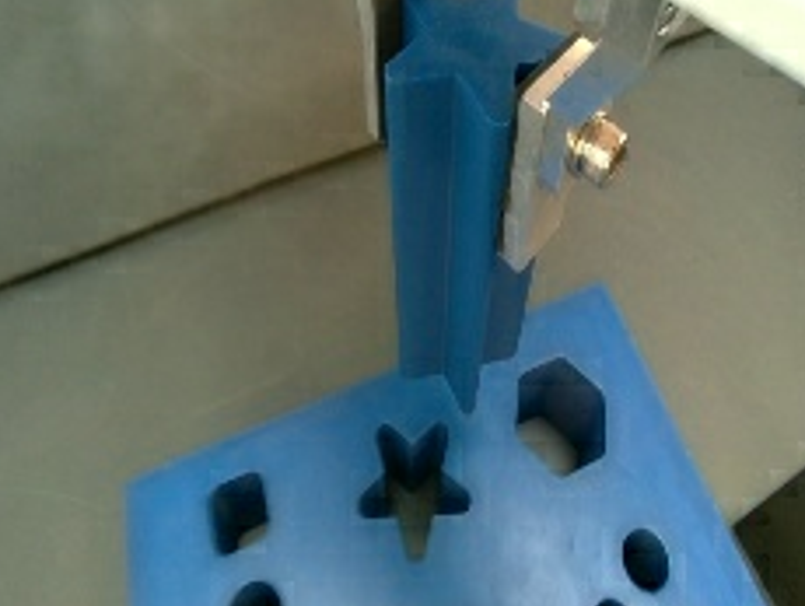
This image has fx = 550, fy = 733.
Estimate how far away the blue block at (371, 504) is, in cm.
23.0
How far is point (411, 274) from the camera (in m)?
0.155
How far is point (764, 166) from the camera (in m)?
0.388
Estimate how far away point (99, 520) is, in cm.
26.8
